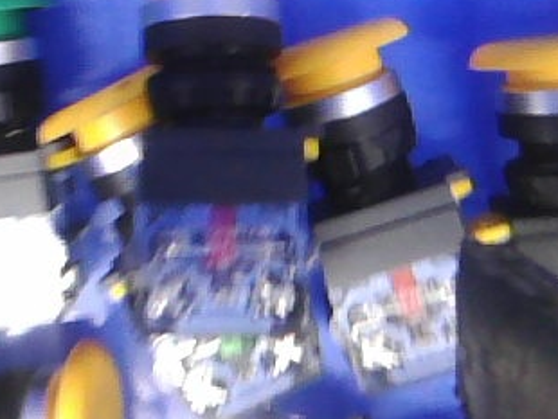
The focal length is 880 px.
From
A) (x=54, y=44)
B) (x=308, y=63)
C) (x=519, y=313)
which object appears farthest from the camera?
(x=54, y=44)

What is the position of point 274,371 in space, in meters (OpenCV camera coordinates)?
(-0.001, 0.035, 0.200)

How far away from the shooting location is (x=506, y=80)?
201 millimetres

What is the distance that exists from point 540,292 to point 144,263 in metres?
0.083

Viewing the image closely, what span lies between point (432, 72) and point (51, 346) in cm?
11.3

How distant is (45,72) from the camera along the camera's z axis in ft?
0.712

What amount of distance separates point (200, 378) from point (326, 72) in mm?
73

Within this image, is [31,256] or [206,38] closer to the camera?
[206,38]

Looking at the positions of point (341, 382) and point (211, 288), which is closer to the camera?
point (211, 288)

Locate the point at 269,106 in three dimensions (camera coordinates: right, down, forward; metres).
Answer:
(-0.002, -0.020, 0.173)

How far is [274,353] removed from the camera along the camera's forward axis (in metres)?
0.200

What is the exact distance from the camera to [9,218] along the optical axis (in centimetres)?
19.4

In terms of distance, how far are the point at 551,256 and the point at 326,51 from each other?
6.3 cm

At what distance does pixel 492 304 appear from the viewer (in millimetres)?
104

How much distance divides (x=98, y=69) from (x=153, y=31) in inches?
1.93

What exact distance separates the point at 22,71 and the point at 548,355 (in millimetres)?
138

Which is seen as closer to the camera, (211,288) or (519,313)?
(519,313)

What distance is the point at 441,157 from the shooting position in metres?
0.210

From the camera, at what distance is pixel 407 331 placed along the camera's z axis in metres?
0.197

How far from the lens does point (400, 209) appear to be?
194 millimetres

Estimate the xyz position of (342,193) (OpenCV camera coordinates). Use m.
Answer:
(0.014, -0.004, 0.197)

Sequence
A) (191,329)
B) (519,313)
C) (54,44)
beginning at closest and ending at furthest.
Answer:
(519,313) < (191,329) < (54,44)

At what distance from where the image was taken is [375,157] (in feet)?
0.629
